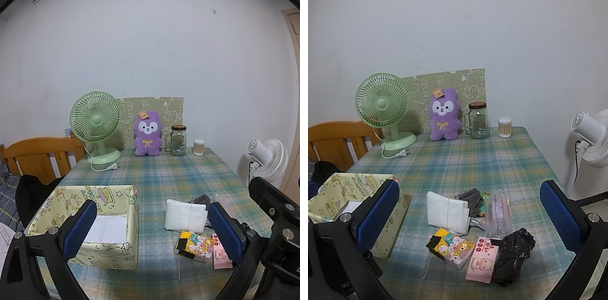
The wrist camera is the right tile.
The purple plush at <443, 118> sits 0.69 m from the camera.
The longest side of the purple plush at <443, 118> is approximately 0.22 m.
